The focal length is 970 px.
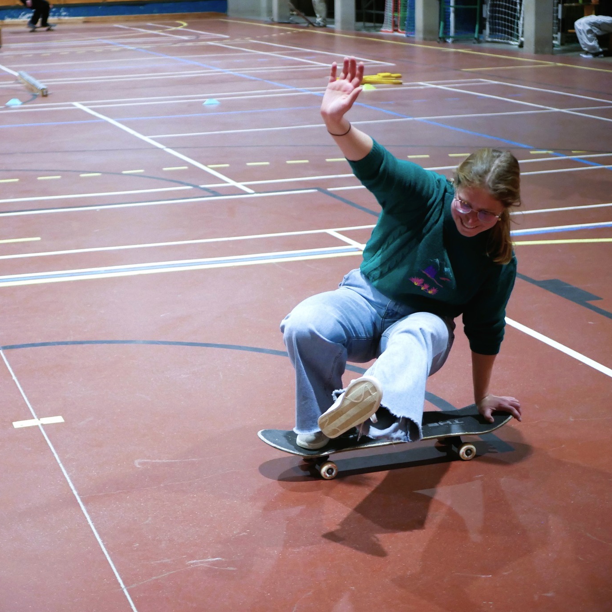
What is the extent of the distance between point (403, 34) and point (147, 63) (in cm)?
920

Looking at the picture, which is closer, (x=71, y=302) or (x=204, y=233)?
(x=71, y=302)

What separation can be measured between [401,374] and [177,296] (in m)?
2.86

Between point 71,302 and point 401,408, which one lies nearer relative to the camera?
point 401,408

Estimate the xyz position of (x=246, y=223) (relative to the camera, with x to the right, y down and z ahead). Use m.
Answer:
(-0.48, -0.66, 7.76)

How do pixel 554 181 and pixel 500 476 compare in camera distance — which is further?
pixel 554 181

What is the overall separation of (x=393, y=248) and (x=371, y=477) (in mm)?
914

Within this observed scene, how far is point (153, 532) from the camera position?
11.3ft

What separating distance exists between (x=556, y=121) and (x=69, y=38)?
64.5 feet

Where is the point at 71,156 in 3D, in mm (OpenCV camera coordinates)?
(-2585, -1646, 10669)

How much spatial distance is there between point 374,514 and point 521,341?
77.4 inches

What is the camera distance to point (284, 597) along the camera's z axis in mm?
3066

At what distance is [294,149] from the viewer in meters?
10.9

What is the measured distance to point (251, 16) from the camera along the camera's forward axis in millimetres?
37753

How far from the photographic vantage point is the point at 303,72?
60.5ft

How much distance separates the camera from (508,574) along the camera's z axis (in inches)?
126

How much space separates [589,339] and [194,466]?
7.92 feet

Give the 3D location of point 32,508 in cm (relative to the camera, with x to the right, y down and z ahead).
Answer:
(-101, 75, 360)

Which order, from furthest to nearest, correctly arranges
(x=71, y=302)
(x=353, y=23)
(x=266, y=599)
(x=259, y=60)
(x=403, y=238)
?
1. (x=353, y=23)
2. (x=259, y=60)
3. (x=71, y=302)
4. (x=403, y=238)
5. (x=266, y=599)

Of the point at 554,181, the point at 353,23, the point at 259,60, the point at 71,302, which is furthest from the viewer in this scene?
the point at 353,23

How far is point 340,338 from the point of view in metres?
3.66

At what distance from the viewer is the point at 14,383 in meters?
4.73

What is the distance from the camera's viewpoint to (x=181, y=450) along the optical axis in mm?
4055
